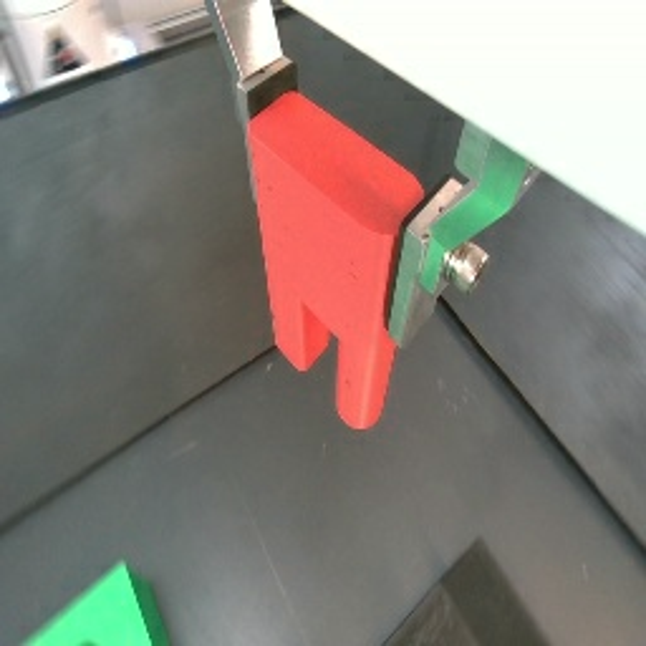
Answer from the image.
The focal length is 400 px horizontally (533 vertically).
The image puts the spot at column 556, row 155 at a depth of 6.5cm.
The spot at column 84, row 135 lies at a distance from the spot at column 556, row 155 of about 33.1cm.
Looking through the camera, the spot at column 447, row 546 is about 31.3cm away.
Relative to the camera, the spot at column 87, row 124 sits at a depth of 29.9cm.
